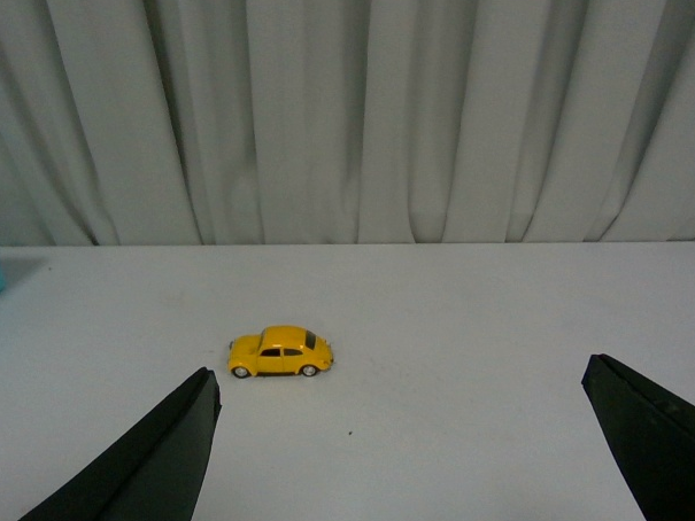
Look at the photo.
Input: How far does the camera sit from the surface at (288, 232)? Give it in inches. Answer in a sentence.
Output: The distance between the lens and the surface at (288, 232) is 26.0 inches.
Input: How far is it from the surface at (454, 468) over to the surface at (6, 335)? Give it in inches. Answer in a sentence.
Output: Measured in 3D, the distance from the surface at (454, 468) to the surface at (6, 335) is 20.2 inches.
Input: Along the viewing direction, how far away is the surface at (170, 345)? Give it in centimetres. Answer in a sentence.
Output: The z-distance from the camera to the surface at (170, 345) is 50.6 centimetres.
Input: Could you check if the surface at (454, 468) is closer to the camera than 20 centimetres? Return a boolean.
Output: false
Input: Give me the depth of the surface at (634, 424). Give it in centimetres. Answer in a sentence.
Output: In this image, the depth of the surface at (634, 424) is roughly 8.6 centimetres.
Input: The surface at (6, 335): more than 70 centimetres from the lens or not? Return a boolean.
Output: false
